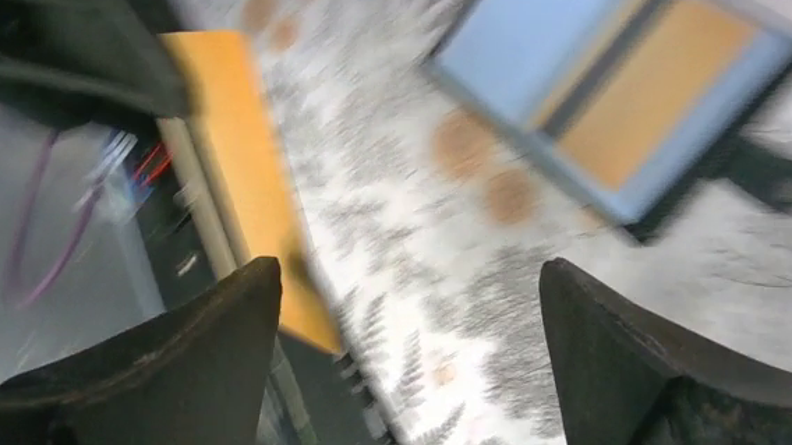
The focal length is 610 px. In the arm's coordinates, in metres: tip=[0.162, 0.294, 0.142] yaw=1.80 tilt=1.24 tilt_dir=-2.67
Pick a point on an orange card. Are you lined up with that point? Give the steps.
Orange card: pixel (234, 156)
Where the gripper would land if lowered vertically: (597, 315)
Error right in the image: about -0.031 m
Error up in the image: about 0.028 m
Image right, in the arm's axes = (cos(yaw), sin(yaw)) = (cos(1.80), sin(1.80)) = (-0.227, 0.974)
Image up, in the arm's axes = (-sin(yaw), cos(yaw)) = (-0.974, -0.227)
Move = error right * image right + error up * image up = -0.031 * (-0.227, 0.974) + 0.028 * (-0.974, -0.227) = (-0.020, -0.037) m
Goal = tip + move = (0.162, 0.294) + (-0.020, -0.037) = (0.142, 0.257) m
Distance to move = sqrt((-0.020)^2 + (-0.037)^2) = 0.042 m
Lined up (within 0.02 m)? 0.042 >= 0.02, so no
